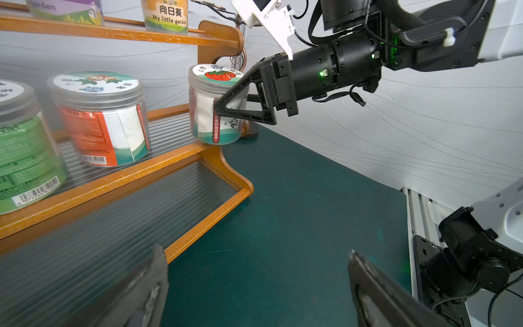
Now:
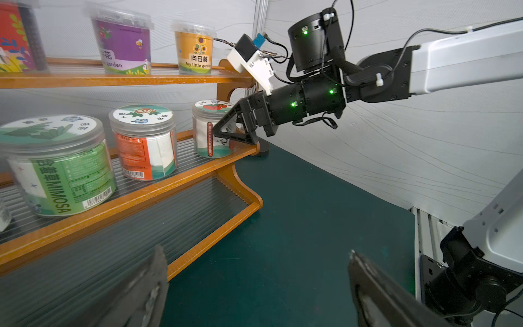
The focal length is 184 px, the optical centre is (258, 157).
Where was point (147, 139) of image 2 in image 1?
[104, 113]
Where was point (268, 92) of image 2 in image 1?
moved
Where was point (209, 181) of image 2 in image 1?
[193, 166]
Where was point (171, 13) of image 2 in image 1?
out of view
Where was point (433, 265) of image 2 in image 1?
[426, 245]
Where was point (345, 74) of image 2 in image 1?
moved
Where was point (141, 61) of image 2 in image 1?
[85, 4]
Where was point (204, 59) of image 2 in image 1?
[177, 12]
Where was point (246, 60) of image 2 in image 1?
moved
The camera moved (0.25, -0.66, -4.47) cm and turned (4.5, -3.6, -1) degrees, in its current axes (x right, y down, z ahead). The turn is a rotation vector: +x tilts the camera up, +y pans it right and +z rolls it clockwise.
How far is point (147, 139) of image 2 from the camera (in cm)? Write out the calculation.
Match in image 1: (104, 113)
Lens distortion: small
Corrected for the turn = (104, 113) rotated by (-4.5, 3.6, 1) degrees = (125, 127)
Parallax in x = 125 − 147 = -22 px
Pixels from centre = 125 − 258 = -133 px
Depth = (focal length × move right − pixels from centre × move ahead) ÷ parallax = (184 × 0.25 − (-133) × (-4.47)) ÷ (-22) = (46 − 594.51) ÷ (-22) = -548.51 ÷ (-22) = 24.9 cm
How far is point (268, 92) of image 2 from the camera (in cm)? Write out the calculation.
Match in image 1: it moved, so can't triangulate
Depth ≈ 29.0 cm
